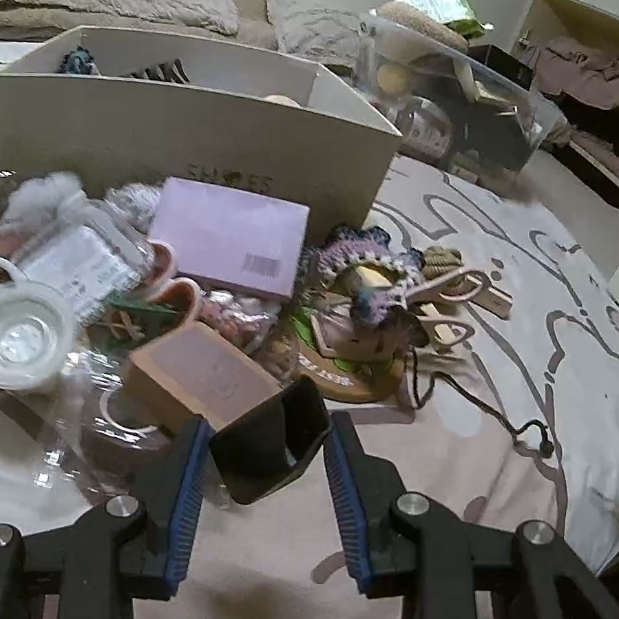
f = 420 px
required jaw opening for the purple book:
9.4 centimetres
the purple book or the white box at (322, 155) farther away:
The white box
